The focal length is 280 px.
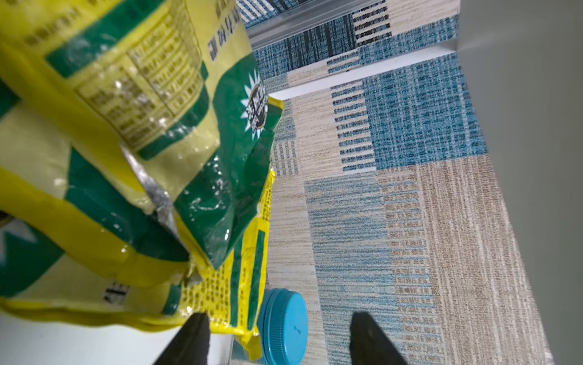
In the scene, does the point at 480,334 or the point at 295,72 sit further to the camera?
the point at 295,72

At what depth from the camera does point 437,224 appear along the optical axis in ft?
1.578

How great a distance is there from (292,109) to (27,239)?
1.795ft

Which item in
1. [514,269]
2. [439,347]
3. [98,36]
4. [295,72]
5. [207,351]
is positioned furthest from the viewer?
[295,72]

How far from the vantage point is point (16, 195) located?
65mm

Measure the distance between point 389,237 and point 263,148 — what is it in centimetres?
43.8

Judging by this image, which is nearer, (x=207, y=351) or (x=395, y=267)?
(x=207, y=351)

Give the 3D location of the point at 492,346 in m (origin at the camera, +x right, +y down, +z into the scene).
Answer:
(0.315, 0.238, 0.456)

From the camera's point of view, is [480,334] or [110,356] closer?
[110,356]

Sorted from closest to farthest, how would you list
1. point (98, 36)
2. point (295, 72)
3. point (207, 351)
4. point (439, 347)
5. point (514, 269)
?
point (98, 36), point (207, 351), point (514, 269), point (439, 347), point (295, 72)

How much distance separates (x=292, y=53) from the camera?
573 millimetres

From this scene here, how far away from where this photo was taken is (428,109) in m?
0.483

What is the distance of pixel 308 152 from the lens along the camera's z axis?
22.72 inches

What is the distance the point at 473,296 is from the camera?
46.3 centimetres

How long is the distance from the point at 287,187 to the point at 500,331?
0.418 meters

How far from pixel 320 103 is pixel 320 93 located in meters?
0.019

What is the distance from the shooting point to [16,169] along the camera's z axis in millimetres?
63

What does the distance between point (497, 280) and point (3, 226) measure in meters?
0.563

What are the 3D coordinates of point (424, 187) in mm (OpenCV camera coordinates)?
(230, 7, 487)

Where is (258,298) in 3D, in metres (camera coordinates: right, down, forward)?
(-0.018, 0.059, 0.153)

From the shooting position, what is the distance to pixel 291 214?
0.594 meters

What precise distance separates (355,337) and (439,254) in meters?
0.453

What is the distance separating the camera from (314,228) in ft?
1.877
